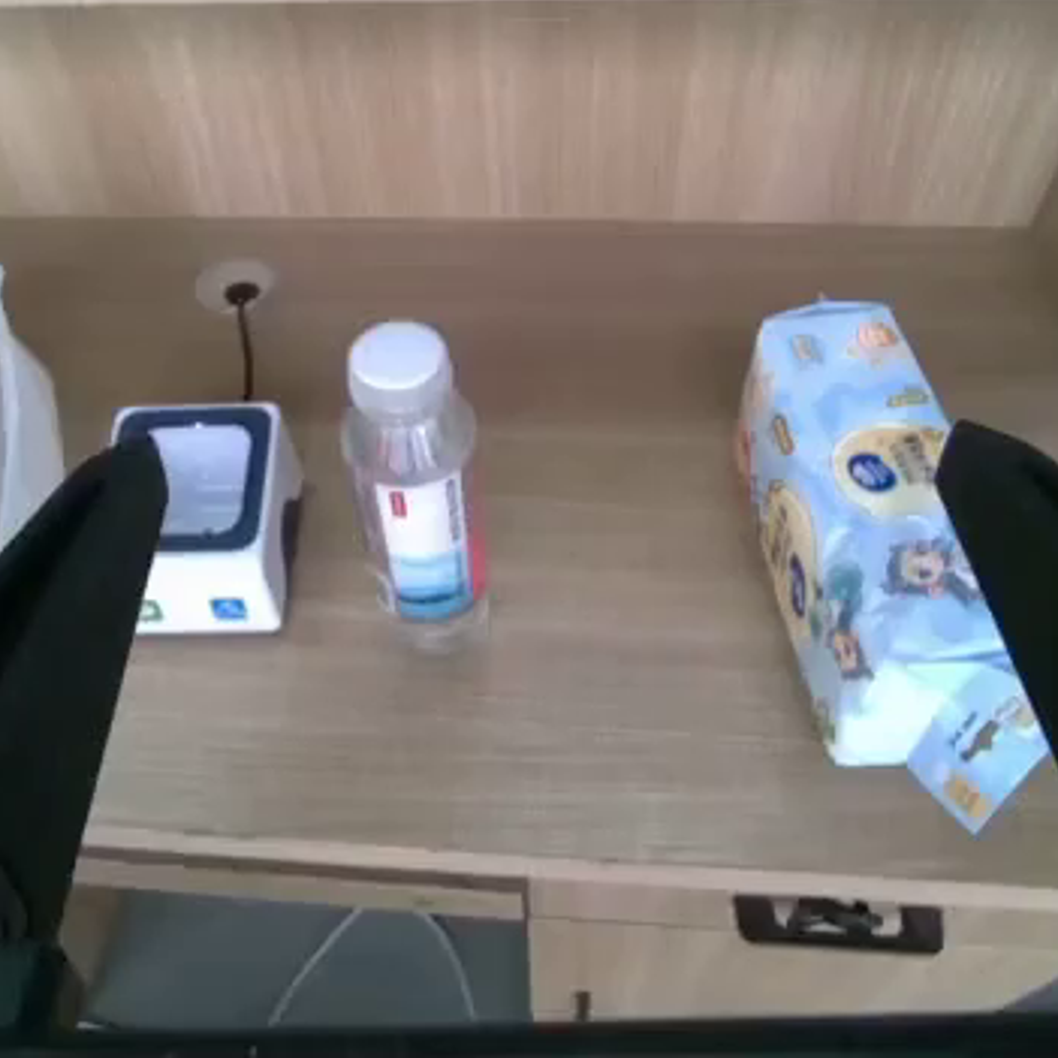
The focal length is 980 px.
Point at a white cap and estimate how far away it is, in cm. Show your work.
Location: (396, 363)
Endpoints: (351, 366), (450, 366)
Apparent size = 450 − 351 = 99 px
Physical size ≈ 3.8 cm
Depth = focal length × physical size ÷ apparent size = 980 × 3.8 ÷ 99 = 37.6 cm
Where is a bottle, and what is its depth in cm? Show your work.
Location: (408, 420)
Endpoints: (357, 491), (468, 482)
Apparent size = √((468 − 357)² + (491 − 482)²) = 111 px
Physical size ≈ 4.6 cm
Depth = focal length × physical size ÷ apparent size = 980 × 4.6 ÷ 111 = 40.6 cm
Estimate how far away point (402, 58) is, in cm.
60.1
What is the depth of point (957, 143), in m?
0.624
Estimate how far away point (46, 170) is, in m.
0.681
